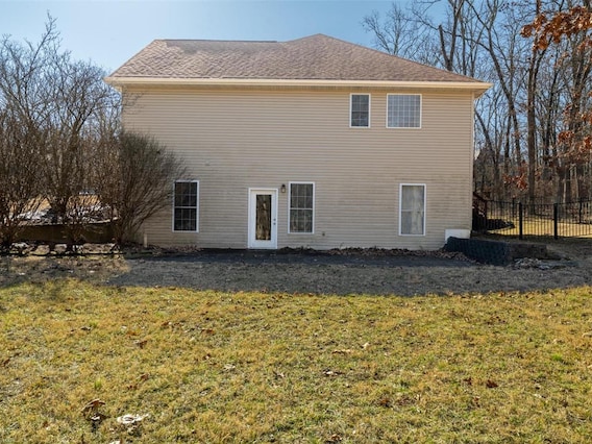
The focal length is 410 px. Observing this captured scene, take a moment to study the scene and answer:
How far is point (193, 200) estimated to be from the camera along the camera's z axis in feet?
40.5

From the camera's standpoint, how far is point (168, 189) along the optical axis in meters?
12.0

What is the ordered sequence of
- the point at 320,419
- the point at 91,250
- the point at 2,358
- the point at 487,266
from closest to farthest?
the point at 320,419 < the point at 2,358 < the point at 487,266 < the point at 91,250

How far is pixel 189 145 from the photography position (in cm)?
1227

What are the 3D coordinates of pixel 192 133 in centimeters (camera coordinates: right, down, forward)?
(-309, -263, 1227)

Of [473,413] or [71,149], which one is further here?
[71,149]

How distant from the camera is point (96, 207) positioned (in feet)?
35.7

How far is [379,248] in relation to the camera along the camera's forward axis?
1208cm

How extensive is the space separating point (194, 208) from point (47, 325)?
7744 mm

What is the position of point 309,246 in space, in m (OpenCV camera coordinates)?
(0.40, 0.74, 12.28)

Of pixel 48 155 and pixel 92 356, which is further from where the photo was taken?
pixel 48 155

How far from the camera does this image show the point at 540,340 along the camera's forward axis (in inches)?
168

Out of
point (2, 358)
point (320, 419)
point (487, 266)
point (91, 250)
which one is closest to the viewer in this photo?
point (320, 419)

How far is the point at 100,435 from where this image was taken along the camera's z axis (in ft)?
8.49

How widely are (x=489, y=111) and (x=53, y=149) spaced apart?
106 ft

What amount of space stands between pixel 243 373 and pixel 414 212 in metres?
9.70

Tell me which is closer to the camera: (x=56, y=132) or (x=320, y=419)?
(x=320, y=419)

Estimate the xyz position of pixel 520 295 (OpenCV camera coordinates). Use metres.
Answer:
(3.59, 1.17, 6.38)

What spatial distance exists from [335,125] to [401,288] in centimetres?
657

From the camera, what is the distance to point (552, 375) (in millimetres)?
3384

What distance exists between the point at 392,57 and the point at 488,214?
29.4 feet

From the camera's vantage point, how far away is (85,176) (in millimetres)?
10442

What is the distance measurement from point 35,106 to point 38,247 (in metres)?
4.39
